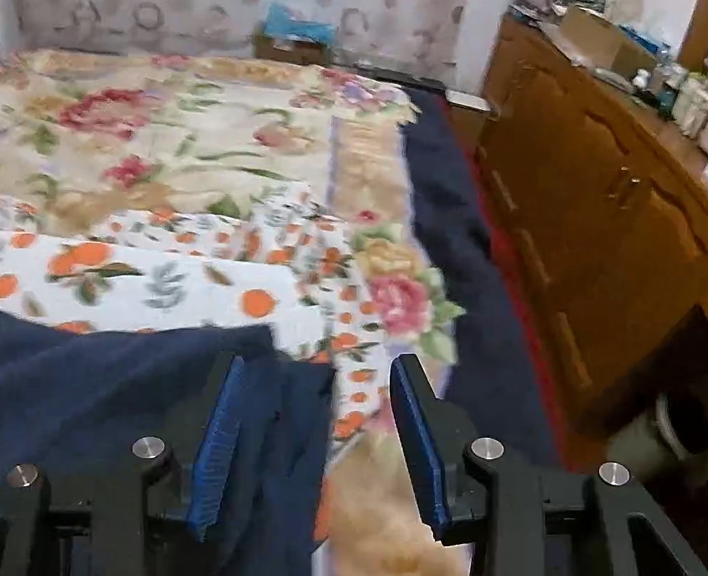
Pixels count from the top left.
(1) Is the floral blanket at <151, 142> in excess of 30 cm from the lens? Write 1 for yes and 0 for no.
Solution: 1
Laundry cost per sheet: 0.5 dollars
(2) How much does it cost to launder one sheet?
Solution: 0.5 dollars
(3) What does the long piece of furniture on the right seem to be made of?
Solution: It seems to be made of brown wood.
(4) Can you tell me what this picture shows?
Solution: It shows a gripper reaching over a bed covered with patterned and dark blue fabrics, beside a brown cabinet.
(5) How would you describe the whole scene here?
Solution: A gripper with two dark, blue-lined fingers hovers over a bed spread with a floral cover, a white cloth with orange fruit prints and a dark blue fabric. A brown cabinet with bottles and other clutter on top runs along the right side. At the far end there is a pale patterned surface with a box and something bright blue in front of it.
